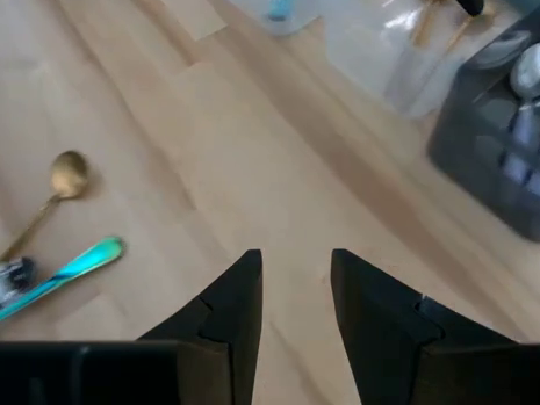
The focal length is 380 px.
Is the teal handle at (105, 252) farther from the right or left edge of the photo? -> right
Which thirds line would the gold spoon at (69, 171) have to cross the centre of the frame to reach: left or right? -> right
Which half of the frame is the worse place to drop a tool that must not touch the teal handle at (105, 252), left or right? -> left
